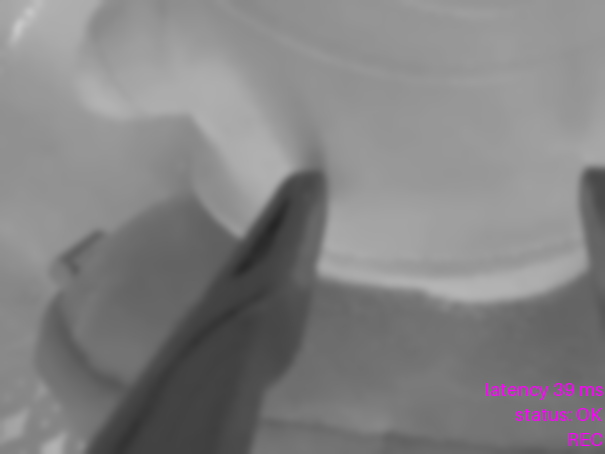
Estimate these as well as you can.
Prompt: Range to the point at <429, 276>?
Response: Around 121 millimeters.

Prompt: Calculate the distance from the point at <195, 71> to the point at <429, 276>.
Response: About 57 millimeters, straight-line.

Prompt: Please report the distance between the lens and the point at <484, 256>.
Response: Roughly 117 millimeters from the viewpoint.

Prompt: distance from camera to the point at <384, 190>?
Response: It's roughly 114 millimeters from the lens.

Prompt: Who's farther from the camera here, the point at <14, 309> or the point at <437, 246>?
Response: The point at <14, 309>, by depth.

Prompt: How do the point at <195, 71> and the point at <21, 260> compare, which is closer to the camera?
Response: The nearer one is the point at <195, 71>.

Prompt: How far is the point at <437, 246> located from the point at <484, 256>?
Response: About 9 millimeters.

